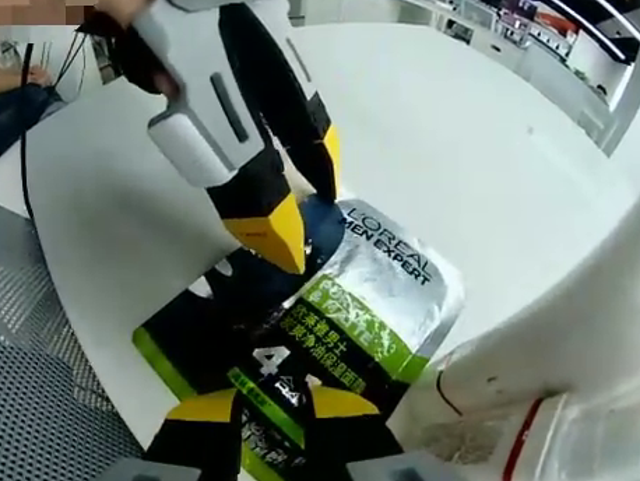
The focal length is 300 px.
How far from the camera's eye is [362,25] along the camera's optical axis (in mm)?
537

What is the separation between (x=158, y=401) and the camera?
10.3 centimetres

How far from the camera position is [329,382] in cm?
12.2

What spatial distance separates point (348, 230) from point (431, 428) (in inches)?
4.58

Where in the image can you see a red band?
(517,449)

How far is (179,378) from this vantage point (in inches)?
4.37

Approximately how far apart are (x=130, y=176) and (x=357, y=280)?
0.554 ft

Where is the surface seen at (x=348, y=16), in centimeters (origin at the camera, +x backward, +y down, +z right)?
(-210.3, -202.4, 35.6)

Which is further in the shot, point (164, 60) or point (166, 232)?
point (166, 232)

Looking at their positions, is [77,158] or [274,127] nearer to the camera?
[274,127]

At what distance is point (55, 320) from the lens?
11.3cm

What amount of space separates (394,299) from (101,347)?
15.5 centimetres

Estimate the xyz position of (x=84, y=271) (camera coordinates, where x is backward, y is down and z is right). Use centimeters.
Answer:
(-13.0, 1.6, -13.4)

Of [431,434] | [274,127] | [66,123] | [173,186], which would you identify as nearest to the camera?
[431,434]

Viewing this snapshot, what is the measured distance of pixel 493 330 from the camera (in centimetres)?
8.8

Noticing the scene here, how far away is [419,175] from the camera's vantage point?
8.80 inches

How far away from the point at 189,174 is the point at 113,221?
10.8 centimetres

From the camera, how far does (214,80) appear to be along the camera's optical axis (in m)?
0.082
